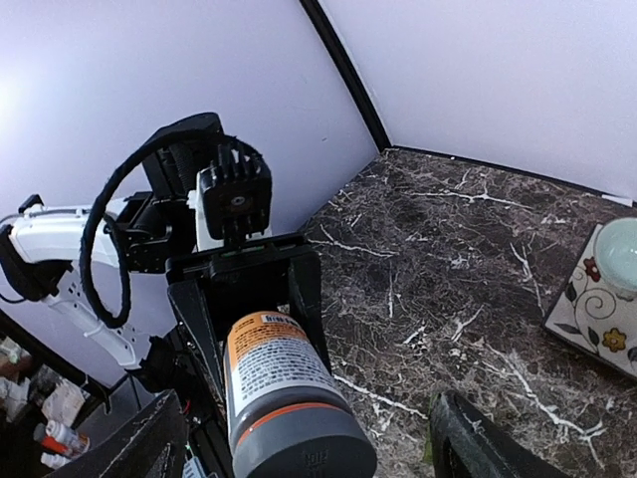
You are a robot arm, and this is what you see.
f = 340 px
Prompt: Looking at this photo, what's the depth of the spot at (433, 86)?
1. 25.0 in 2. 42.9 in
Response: 1. 25.0 in

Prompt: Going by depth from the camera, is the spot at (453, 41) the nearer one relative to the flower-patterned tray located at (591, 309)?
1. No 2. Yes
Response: 1. No

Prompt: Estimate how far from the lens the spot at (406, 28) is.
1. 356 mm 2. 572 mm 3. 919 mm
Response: 2. 572 mm

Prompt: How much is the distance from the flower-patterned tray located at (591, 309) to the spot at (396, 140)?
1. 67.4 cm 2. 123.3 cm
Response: 1. 67.4 cm

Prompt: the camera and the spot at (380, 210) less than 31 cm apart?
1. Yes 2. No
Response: 2. No

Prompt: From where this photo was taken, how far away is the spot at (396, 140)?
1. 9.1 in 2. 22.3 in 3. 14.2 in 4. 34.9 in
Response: 4. 34.9 in

